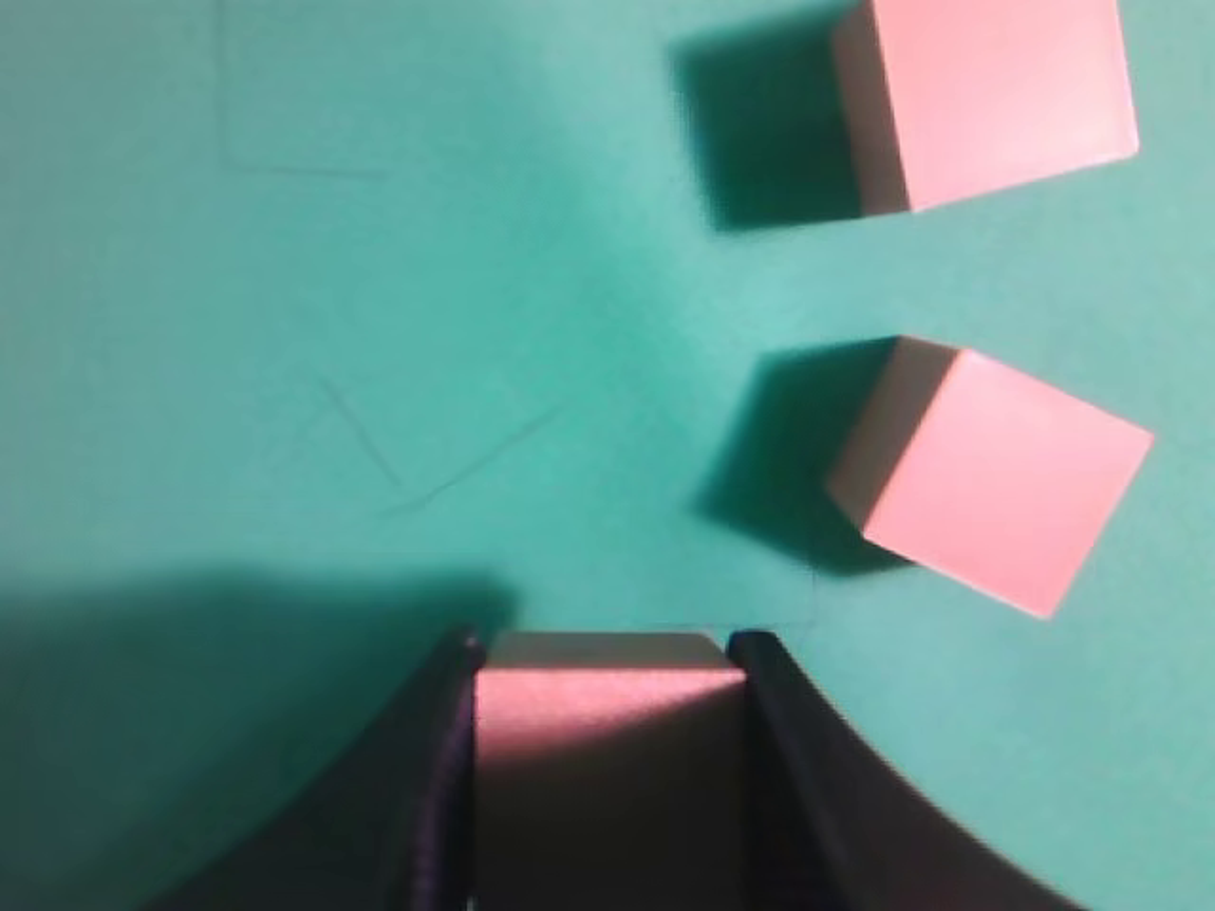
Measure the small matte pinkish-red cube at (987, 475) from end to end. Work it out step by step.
True size ≈ 3.9 cm
Endpoints: (861, 417), (1100, 528)
Size in pixels = sqrt((1100 - 861)^2 + (528 - 417)^2) = 264 px
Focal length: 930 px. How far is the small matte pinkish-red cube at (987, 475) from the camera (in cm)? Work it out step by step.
Depth = focal length * true size / size in pixels = 930 * 3.9 / 264 = 13.7 cm
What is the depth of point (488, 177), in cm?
15.7
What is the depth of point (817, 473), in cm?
16.2
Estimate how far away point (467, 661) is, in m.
0.104
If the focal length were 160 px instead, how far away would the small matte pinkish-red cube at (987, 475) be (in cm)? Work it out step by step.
Depth = focal length * true size / size in pixels = 160 * 3.9 / 264 = 2.4 cm
